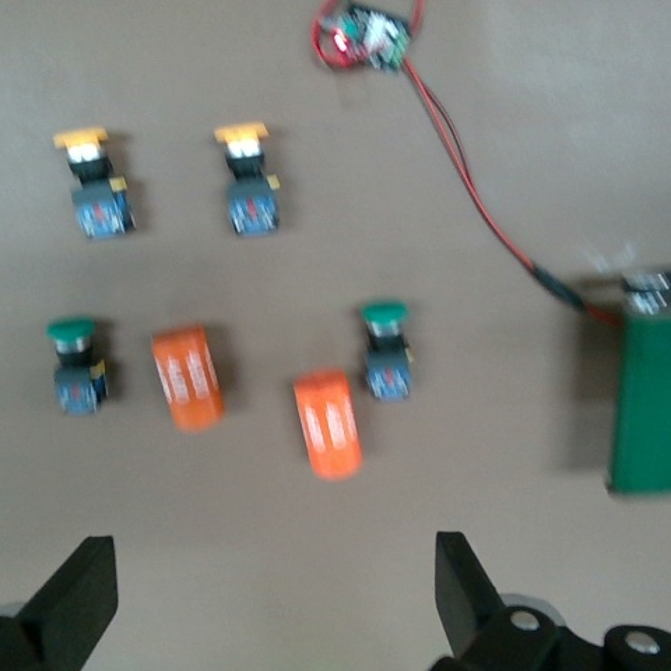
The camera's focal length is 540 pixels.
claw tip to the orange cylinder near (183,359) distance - 29.8 centimetres.
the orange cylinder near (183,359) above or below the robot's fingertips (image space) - Above.
